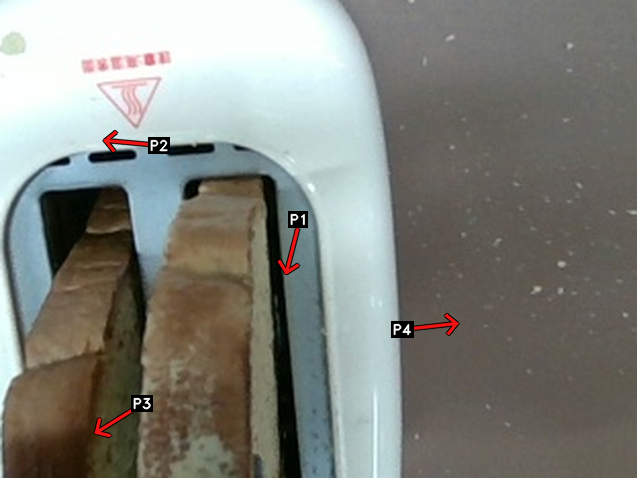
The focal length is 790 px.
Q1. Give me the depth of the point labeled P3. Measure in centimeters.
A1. 17.4

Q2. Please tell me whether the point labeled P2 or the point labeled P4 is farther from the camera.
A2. point labeled P4

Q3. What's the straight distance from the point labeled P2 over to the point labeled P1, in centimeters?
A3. 6.3

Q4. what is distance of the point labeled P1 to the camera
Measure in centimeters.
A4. 22.7

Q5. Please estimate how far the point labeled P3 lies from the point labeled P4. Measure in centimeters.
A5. 25.6

